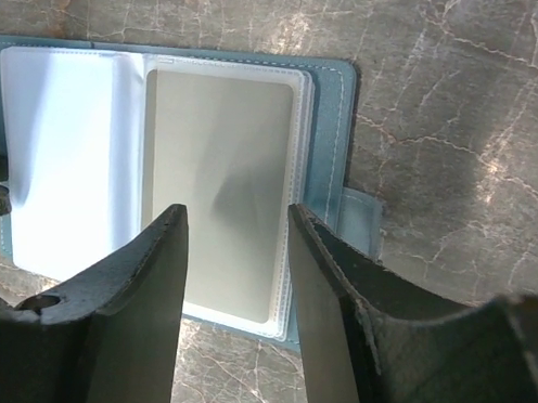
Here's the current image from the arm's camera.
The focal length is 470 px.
Suppose the gripper extends 1 cm forward. Do the fingertips end up beyond the point level with the grey-tan credit card seen at x=218, y=147? Yes or no?
no
Camera directions only: what left/right, up/down and forward/back move takes the grey-tan credit card seen at x=218, y=147 to the card holder seen at x=332, y=130? I need it in centimeters.
right by 3.8 cm, up by 0.5 cm, back by 1.3 cm
